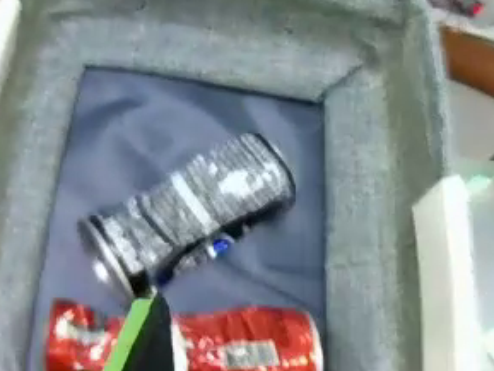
The dark can at pixel (180,224): how wide? (in inches) Round it. Return JSON.
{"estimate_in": 2}

which is nearer, the crushed red can at pixel (248,361) or the dark can at pixel (180,224)
Return JSON.
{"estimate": "crushed red can"}

How long is the dark can at pixel (180,224) from one end to the other? (in inches) Round it. Return JSON.
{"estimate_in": 5}

